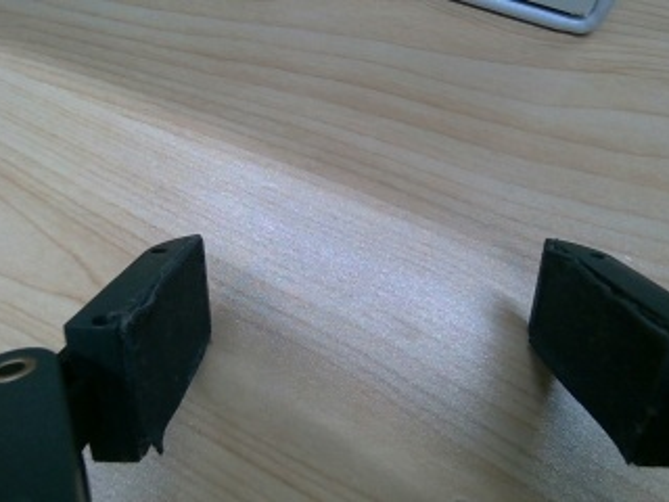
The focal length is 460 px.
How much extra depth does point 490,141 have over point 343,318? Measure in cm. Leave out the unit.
2.4

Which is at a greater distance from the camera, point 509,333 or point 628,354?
point 509,333

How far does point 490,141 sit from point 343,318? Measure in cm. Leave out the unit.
6.8

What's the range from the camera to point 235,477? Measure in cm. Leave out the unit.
9.1

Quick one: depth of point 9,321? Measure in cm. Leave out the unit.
10.5

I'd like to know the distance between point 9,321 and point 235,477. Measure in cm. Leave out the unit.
6.5

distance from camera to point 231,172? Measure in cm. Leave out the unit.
12.5

